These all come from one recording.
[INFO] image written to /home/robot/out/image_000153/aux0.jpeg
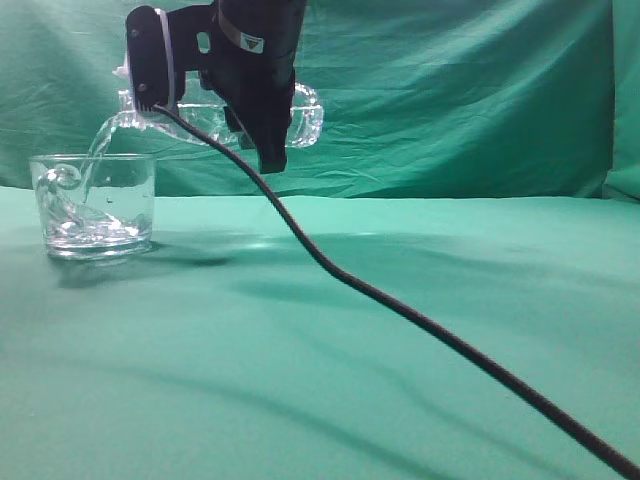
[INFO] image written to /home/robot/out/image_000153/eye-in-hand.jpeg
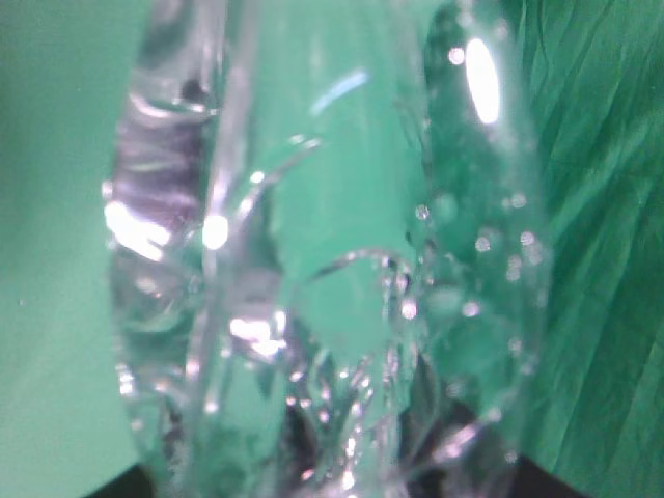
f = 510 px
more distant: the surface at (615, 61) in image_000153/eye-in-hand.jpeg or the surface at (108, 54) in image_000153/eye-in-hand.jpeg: The surface at (615, 61) in image_000153/eye-in-hand.jpeg
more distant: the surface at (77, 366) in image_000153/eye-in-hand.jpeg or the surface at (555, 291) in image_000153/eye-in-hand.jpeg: The surface at (555, 291) in image_000153/eye-in-hand.jpeg
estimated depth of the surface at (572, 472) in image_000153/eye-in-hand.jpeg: 0.340 m
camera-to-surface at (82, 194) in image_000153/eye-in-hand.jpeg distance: 0.196 m
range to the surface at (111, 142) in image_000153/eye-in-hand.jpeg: 0.208 m
